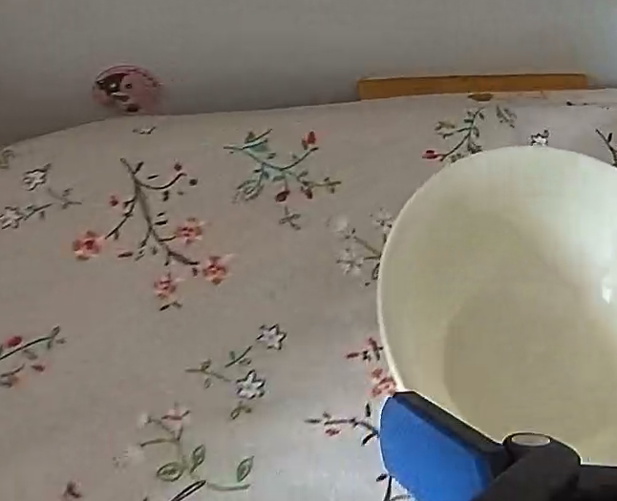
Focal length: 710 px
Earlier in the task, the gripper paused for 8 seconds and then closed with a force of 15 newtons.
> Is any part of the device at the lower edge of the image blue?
Yes, part of the device at the lower edge is blue.
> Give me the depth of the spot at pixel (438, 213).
approximately 20.6 cm
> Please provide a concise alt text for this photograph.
A pale cream bowl rests on a floral-patterned cloth beside part of a gripper.
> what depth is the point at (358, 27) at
approximately 27.8 cm
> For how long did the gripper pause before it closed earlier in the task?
The gripper paused for 8 seconds.
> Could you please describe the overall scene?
A light-coloured cloth printed with sprigs of flowers covers the surface, and a cream bowl sits on it at the right, partly outside the frame. Part of a gripper reaches in at the lower right. Along the far edge of the cloth are a round pinkish item and a flat, yellowish-brown strip, with a plain grey area behind them.
